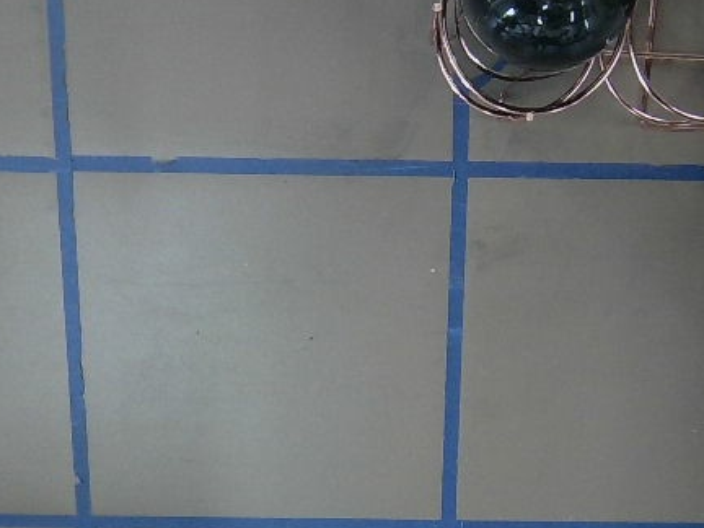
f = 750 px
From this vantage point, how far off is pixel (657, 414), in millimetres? 474 millimetres
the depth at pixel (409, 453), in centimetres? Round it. 49 centimetres
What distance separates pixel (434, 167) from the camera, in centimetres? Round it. 46 centimetres
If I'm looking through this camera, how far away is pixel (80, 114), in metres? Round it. 0.48 metres
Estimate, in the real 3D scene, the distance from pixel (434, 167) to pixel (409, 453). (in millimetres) 189 millimetres
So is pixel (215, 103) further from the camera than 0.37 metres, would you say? Yes
